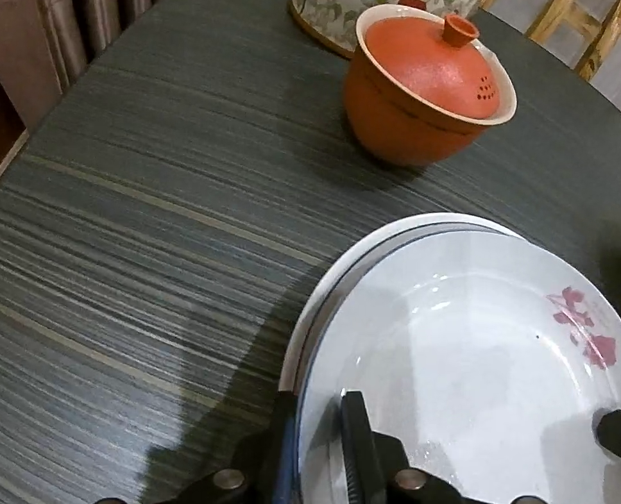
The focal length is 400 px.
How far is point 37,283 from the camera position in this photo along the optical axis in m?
0.152

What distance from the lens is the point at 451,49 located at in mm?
160

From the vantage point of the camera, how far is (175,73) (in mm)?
216

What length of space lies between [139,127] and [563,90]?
0.411m

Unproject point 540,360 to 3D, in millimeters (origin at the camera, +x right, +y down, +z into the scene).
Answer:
(107, 48, 156)

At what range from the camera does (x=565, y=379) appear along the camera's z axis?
0.503ft

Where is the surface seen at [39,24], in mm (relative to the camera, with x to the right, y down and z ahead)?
(-410, -362, 421)

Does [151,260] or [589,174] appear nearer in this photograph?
[151,260]

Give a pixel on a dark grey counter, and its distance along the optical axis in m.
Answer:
(119, 252), 0.168 m

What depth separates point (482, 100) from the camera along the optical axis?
16.4cm

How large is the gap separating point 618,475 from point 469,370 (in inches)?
4.06

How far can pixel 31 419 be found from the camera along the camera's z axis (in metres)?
0.128

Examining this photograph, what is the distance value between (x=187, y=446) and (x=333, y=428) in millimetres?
70

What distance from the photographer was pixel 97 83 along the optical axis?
0.202 metres

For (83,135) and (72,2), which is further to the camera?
(72,2)

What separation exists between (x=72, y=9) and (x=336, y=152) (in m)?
0.581

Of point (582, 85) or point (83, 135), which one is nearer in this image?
point (83, 135)

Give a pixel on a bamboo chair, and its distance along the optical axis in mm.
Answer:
(593, 21), 409 mm

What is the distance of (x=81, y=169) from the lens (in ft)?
0.586
